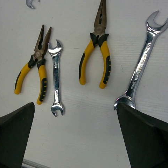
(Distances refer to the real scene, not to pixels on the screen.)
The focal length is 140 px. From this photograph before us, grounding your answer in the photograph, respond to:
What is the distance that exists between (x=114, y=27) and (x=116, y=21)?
1.2 centimetres

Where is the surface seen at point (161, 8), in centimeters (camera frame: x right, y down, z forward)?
(12.4, -12.2, 22.6)

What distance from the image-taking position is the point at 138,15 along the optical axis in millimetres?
236

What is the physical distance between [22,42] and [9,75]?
84mm

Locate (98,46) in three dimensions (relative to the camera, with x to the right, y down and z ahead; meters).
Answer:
(0.027, -0.068, 0.257)

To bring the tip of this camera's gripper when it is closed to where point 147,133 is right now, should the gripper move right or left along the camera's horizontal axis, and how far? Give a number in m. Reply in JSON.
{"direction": "right", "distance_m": 0.049}

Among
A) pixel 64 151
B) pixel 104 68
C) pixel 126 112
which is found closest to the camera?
pixel 126 112

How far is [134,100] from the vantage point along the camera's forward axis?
0.812 feet

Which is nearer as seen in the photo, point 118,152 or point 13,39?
point 118,152

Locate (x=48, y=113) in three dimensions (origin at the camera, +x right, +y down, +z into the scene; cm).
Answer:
(-7.9, 6.4, 29.7)

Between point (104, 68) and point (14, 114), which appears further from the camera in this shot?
point (104, 68)

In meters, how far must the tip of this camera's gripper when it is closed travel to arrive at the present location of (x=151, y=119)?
0.076

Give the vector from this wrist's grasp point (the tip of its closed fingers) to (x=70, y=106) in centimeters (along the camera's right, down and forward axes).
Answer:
(-1.7, 2.3, 13.4)

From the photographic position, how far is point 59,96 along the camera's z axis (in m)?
0.284

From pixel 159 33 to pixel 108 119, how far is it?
171 millimetres

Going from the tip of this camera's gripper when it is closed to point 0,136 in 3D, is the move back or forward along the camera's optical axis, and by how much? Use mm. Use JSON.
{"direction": "back", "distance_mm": 67}

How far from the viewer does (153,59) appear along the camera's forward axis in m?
0.236

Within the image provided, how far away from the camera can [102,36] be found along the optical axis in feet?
0.796

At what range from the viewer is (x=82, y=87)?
272 mm

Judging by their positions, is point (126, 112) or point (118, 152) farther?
point (118, 152)

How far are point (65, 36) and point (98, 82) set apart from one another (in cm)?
11.2

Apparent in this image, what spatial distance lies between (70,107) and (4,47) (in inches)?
8.30

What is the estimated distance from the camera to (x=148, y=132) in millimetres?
85

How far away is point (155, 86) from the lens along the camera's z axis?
0.238 m

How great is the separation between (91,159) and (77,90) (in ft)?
0.476

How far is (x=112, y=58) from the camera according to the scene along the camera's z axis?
25.2 cm

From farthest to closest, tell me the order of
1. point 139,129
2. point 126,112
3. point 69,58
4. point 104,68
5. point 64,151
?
point 64,151 → point 69,58 → point 104,68 → point 126,112 → point 139,129
